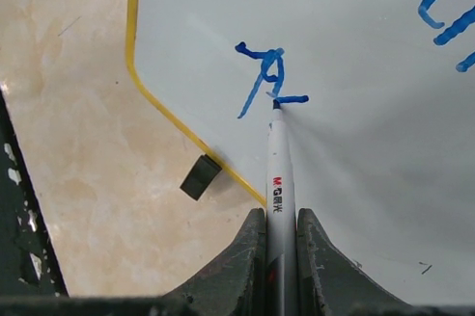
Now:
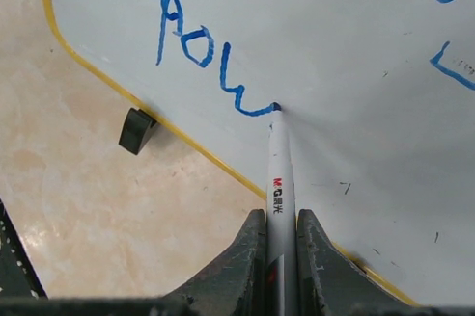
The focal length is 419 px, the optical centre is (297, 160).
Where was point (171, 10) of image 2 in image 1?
[271, 72]
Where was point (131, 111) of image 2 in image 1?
[201, 158]
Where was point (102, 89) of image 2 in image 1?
[164, 126]
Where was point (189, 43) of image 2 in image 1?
[282, 105]
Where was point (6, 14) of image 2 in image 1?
[75, 42]
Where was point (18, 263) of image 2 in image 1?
[56, 294]
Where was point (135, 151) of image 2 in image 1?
[196, 197]
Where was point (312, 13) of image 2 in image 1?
[438, 102]
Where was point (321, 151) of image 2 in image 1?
[408, 229]
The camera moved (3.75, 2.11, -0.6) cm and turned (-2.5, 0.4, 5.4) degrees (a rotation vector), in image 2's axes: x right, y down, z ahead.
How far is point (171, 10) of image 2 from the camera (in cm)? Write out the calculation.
Same point in image 1: (271, 72)
Lens distortion: small
With the camera's turn undone = (271, 72) rotated by (2.5, -0.4, -5.4) degrees = (259, 56)
Shift in x = 259 − 171 = 88 px
Pixels from centre = 259 − 297 = -38 px
Depth = (focal length × move right − pixels from centre × move ahead) ÷ shift = (419 × 3.75 − (-38) × (-0.6)) ÷ 88 = (1571.25 − 22.8) ÷ 88 = 1548.45 ÷ 88 = 17.6 cm
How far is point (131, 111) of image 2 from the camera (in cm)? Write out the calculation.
Same point in image 1: (201, 158)
Lens distortion: small
With the camera's turn undone = (201, 158) rotated by (2.5, -0.4, -5.4) degrees = (197, 149)
Shift in x = 197 − 131 = 66 px
Pixels from centre = 197 − 297 = -100 px
Depth = (focal length × move right − pixels from centre × move ahead) ÷ shift = (419 × 3.75 − (-100) × (-0.6)) ÷ 66 = (1571.25 − 60) ÷ 66 = 1511.25 ÷ 66 = 22.9 cm
